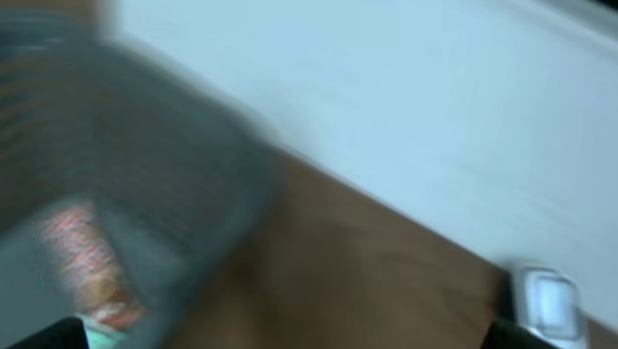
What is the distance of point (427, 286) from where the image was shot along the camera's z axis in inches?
25.05

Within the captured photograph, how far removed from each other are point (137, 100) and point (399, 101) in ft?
1.163

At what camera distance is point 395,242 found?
67.4 cm

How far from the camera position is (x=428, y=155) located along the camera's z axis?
2.043 feet

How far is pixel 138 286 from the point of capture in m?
0.484

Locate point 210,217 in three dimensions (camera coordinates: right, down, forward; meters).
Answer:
(-0.102, 0.045, 0.421)

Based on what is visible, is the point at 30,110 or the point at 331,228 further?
the point at 331,228

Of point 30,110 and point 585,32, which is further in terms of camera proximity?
point 585,32

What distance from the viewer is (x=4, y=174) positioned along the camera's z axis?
0.420m

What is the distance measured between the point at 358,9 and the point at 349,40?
4.2cm

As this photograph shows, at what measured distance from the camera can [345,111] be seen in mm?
634

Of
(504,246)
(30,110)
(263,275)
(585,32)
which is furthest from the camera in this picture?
(504,246)

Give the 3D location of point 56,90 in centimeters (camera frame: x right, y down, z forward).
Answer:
(-24.7, -8.3, 39.3)

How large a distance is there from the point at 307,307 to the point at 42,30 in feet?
1.438

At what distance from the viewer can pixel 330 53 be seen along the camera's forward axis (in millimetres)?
586

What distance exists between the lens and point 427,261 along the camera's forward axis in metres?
0.668

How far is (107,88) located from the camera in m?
0.379

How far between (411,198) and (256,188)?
433mm

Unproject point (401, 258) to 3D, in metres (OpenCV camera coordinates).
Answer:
(0.144, 0.133, 0.655)

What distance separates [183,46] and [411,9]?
372mm

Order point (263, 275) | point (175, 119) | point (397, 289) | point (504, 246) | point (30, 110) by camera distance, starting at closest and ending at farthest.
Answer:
1. point (175, 119)
2. point (30, 110)
3. point (263, 275)
4. point (397, 289)
5. point (504, 246)

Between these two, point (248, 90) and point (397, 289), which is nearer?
point (397, 289)

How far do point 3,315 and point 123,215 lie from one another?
16.9cm
